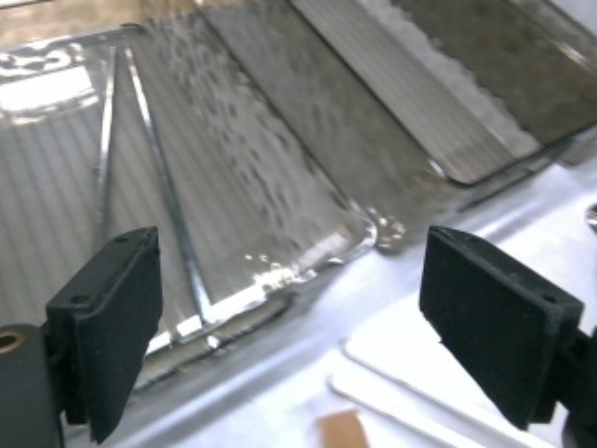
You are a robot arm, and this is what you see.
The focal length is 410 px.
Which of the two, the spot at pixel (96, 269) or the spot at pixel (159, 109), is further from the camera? My answer is the spot at pixel (159, 109).
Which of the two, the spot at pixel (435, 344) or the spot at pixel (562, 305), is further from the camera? My answer is the spot at pixel (435, 344).
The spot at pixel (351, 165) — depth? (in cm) I'd estimate 24.0 cm.
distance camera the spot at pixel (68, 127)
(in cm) It's about 24.2 cm away.
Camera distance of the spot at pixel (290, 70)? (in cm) Close to 25.5 cm.
